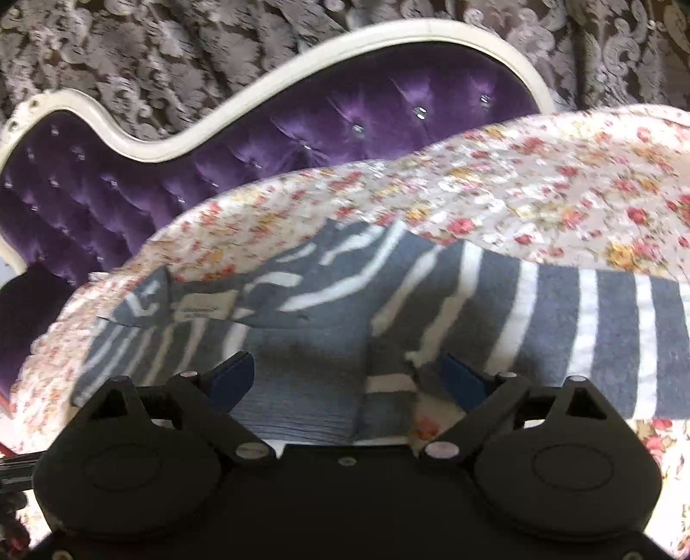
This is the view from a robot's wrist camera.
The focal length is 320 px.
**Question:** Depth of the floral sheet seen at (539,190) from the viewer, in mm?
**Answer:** 255 millimeters.

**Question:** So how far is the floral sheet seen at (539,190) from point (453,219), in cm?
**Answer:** They're about 9 centimeters apart.

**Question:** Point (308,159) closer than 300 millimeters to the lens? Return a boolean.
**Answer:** false

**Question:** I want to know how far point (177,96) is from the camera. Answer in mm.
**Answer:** 535 millimeters from the camera.

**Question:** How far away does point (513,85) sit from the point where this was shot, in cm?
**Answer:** I'd say 37 centimeters.

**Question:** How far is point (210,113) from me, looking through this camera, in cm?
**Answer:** Around 50 centimeters.

